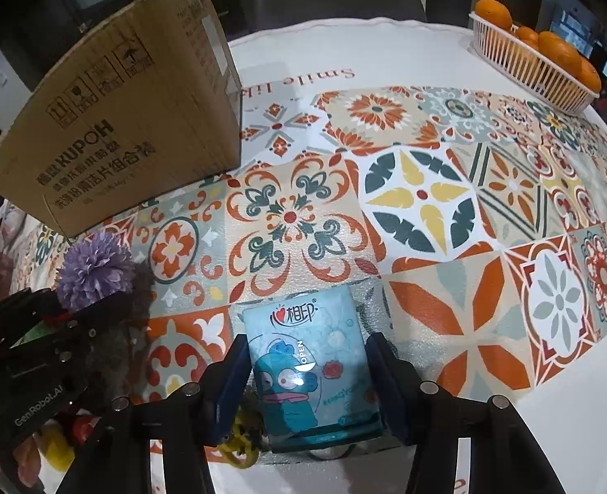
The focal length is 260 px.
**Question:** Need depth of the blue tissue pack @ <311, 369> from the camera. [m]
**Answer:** 0.10 metres.

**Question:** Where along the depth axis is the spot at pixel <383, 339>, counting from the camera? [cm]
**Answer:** 10 centimetres.

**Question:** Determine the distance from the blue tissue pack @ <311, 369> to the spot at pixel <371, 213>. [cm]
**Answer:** 10 centimetres.

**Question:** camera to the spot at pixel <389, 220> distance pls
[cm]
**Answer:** 16 centimetres.

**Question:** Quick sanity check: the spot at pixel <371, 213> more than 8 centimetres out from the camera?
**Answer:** Yes.

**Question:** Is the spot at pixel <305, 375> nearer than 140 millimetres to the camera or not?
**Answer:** Yes.

